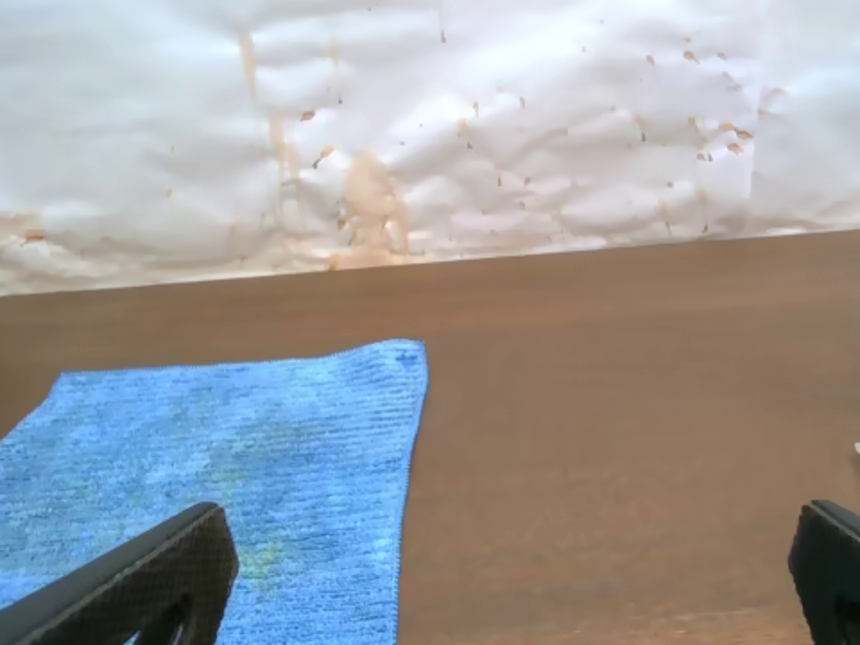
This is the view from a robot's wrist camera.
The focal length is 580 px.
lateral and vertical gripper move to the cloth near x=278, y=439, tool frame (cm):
left by 15.8, down by 16.1
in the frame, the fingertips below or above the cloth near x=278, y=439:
below
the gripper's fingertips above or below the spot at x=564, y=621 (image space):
above
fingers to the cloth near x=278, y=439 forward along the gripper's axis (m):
0.223
